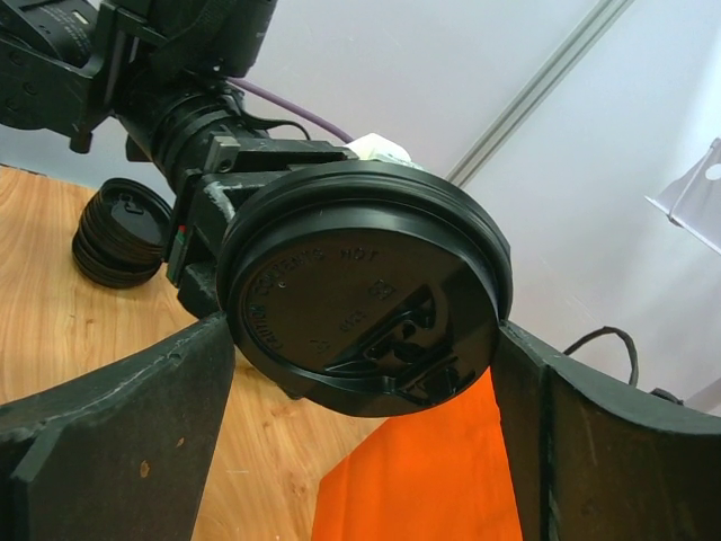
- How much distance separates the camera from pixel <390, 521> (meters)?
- Roughly 0.375 meters.
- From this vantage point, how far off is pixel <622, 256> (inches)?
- It's roughly 28.1 inches from the lens.
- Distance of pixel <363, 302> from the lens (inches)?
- That's 5.1 inches.
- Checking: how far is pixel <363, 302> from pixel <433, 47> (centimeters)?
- I'd say 70.0 centimeters.
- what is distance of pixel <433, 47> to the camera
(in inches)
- About 28.7 inches from the camera.
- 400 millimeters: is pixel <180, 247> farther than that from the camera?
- No
